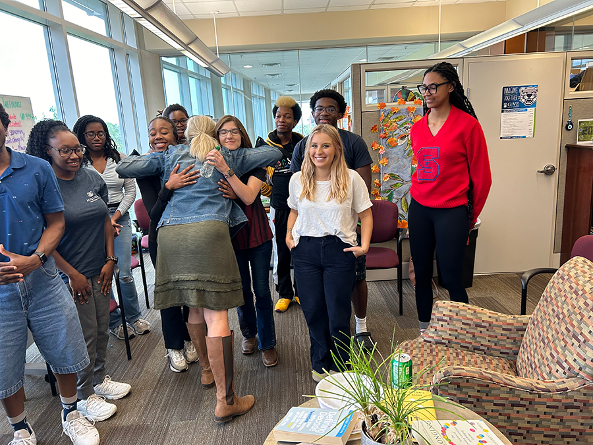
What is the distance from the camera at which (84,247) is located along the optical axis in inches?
83.6

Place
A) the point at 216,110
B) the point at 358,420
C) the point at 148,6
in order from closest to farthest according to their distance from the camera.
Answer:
the point at 358,420, the point at 148,6, the point at 216,110

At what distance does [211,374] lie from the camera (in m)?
2.37

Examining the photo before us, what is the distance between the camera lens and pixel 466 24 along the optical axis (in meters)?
6.45

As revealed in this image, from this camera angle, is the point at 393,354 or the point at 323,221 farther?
the point at 323,221

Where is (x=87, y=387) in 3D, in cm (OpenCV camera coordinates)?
(-111, 88, 216)

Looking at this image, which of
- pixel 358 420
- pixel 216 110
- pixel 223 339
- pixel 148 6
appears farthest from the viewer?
pixel 216 110

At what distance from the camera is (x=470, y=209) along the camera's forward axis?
7.91 feet

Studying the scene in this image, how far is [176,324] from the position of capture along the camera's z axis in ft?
8.09

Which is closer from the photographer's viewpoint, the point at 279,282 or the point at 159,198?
the point at 159,198

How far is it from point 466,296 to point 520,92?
218cm

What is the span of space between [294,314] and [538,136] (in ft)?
8.87

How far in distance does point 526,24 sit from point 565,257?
226 cm

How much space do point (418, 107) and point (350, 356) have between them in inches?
116

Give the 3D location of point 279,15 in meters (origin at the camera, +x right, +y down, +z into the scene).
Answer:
(-0.27, -3.31, 6.48)

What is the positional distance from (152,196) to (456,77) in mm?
1843

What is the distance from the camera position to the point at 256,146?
220cm

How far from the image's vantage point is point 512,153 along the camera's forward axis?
3693 millimetres

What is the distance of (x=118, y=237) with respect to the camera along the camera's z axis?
9.61 feet

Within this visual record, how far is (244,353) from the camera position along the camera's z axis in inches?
106

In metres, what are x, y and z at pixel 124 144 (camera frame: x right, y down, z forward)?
(-2.52, -1.15, 5.93)

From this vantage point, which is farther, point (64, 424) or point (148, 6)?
point (148, 6)

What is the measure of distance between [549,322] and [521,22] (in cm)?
355
